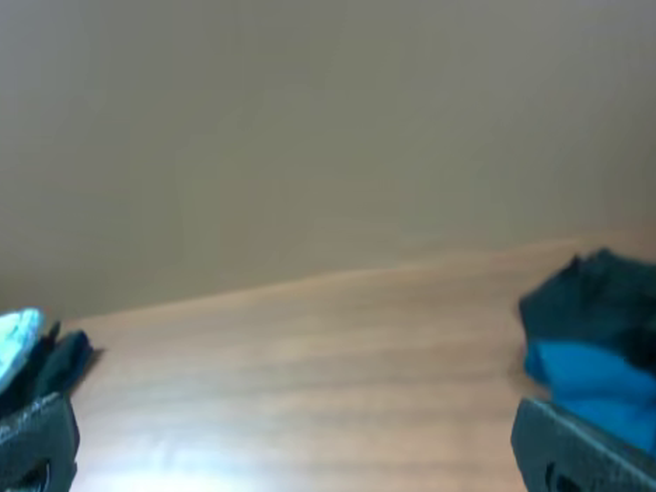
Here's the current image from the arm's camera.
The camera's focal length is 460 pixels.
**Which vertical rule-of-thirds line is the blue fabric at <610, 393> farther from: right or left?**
Left

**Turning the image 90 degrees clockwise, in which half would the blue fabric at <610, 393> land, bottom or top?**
Bottom

